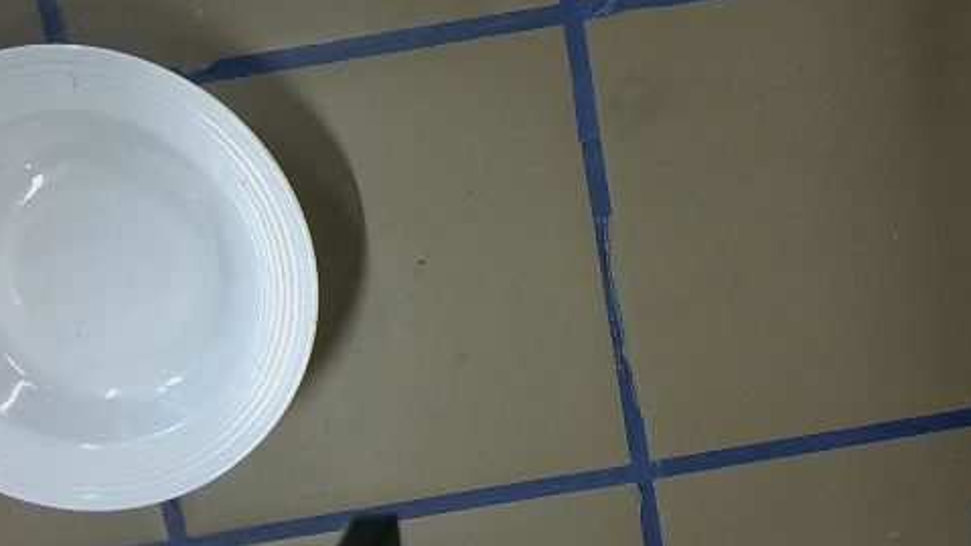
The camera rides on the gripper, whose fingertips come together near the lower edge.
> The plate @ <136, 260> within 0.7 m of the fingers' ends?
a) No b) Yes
b)
